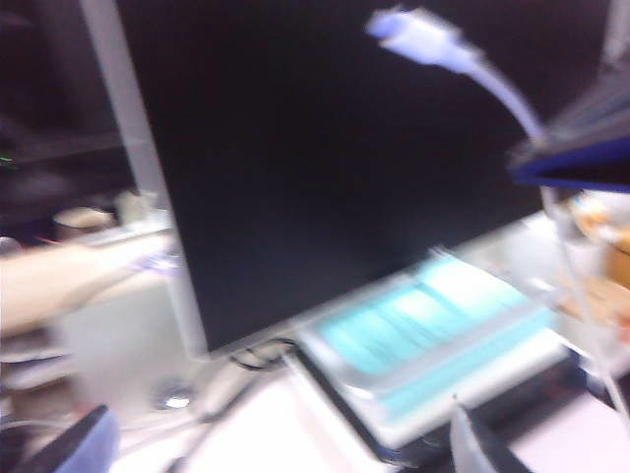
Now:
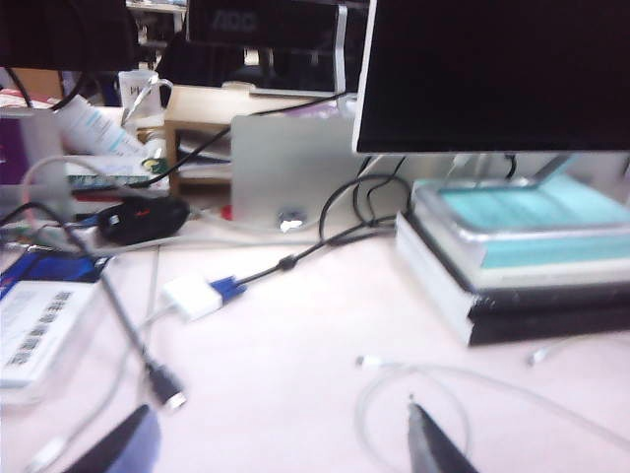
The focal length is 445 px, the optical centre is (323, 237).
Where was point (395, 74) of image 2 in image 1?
[217, 270]
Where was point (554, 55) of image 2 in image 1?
[389, 188]
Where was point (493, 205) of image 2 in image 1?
[380, 328]
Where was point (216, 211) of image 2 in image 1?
[72, 413]
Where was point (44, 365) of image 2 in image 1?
out of view
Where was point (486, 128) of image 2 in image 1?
[344, 277]
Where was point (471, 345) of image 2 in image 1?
out of view
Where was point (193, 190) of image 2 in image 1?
[34, 393]
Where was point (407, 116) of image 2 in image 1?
[249, 303]
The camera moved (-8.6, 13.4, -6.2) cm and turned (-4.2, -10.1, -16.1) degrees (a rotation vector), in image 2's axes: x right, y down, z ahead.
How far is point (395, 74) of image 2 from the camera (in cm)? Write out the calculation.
In image 1: (217, 270)
Lens distortion: small
With the camera's turn undone = (217, 270) rotated by (4.2, 10.1, 16.1) degrees = (296, 218)
Disparity in y = 218 - 74 = 144 px
Pixels from centre = 218 - 237 = -19 px
Depth = (focal length · move down - pixels from centre · move ahead) / disparity = (445 · 13.4 - (-19) · (-6.2)) / 144 = (5963 - 117.8) / 144 = 5845.2 / 144 = 40.6 cm
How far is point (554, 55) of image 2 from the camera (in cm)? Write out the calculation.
In image 1: (389, 188)
Lens distortion: small
With the camera's turn undone = (389, 188) rotated by (4.2, 10.1, 16.1) degrees = (489, 185)
Disparity in y = 185 - 55 = 130 px
Pixels from centre = 185 - 237 = -52 px
Depth = (focal length · move down - pixels from centre · move ahead) / disparity = (445 · 13.4 - (-52) · (-6.2)) / 130 = (5963 - 322.4) / 130 = 5640.6 / 130 = 43.4 cm
